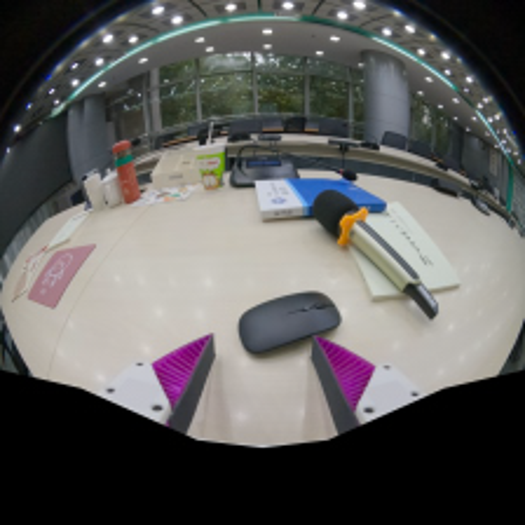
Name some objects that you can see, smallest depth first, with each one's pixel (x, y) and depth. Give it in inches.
black computer mouse: [277, 322]; 7.8 in
microphone: [333, 209]; 11.9 in
cream paper notebook: [394, 226]; 14.2 in
blue and white box: [294, 198]; 16.7 in
microphone: [348, 174]; 19.6 in
white bottle: [111, 188]; 20.7 in
red bottle: [130, 188]; 21.4 in
black conference device: [247, 172]; 22.4 in
black conference device: [345, 144]; 55.3 in
black conference device: [237, 137]; 59.9 in

